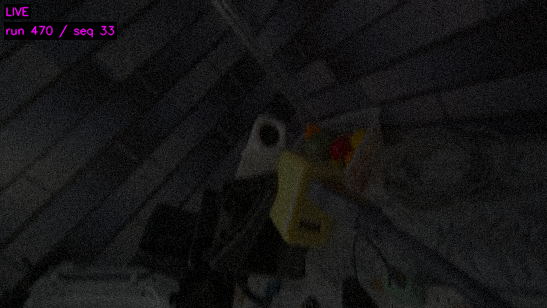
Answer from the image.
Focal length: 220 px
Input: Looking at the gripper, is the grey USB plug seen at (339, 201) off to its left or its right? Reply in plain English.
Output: Relative to the end effector, the grey USB plug seen at (339, 201) falls on the right.
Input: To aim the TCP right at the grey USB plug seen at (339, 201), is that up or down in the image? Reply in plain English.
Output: Seen from the hand camera, aiming at the grey USB plug seen at (339, 201) calls for a shift up.
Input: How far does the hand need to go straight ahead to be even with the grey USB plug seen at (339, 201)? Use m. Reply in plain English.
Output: Ignoring sideways offset, the grey USB plug seen at (339, 201) is ahead of the fingertips along the gripper's pointing direction by 0.007 meters.
